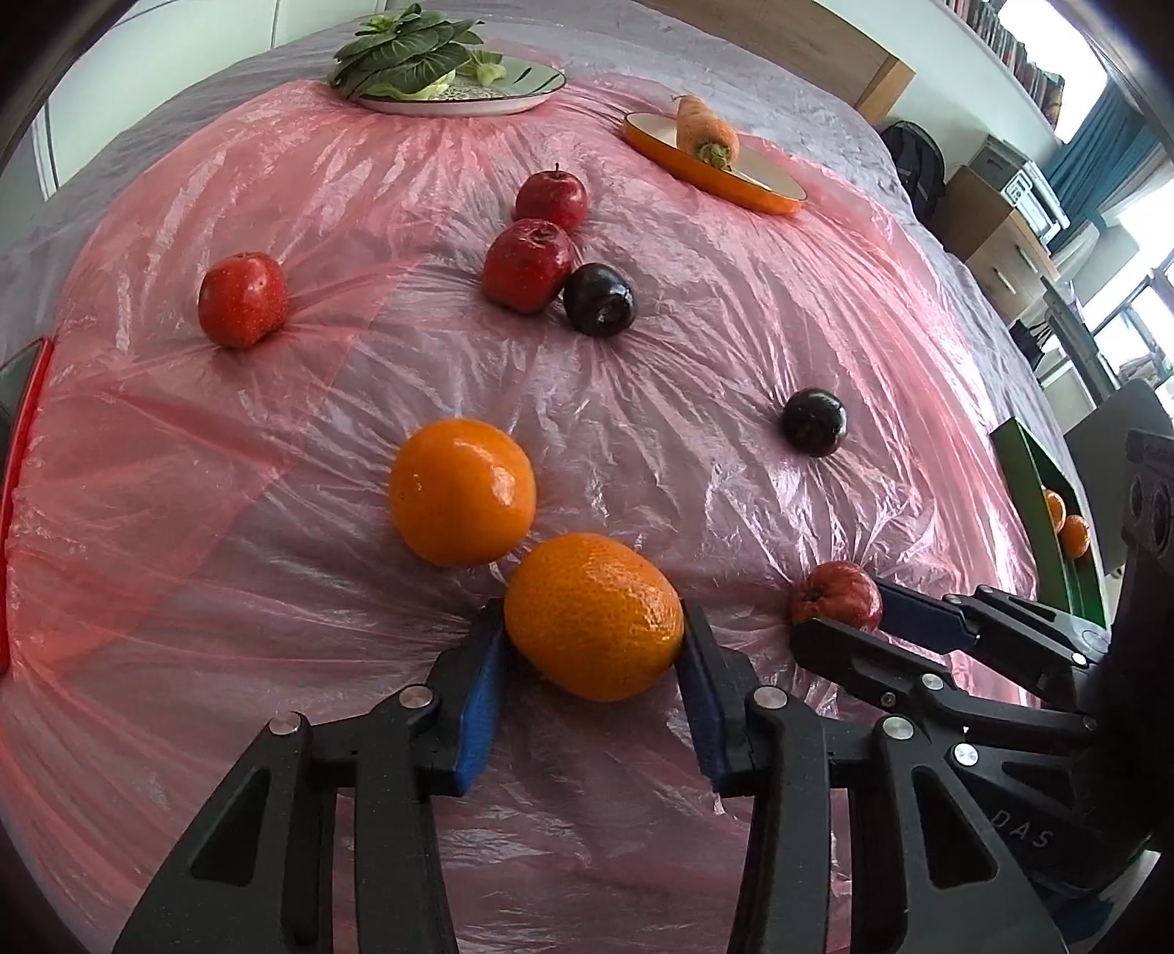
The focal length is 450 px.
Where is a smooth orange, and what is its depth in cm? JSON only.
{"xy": [593, 614], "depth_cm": 9.0}
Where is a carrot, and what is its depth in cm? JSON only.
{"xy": [706, 137], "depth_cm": 25.0}
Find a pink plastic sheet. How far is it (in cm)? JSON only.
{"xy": [210, 571], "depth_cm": 8.2}
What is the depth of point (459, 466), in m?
0.096
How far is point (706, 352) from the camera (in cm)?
16.7
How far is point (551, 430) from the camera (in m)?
0.134
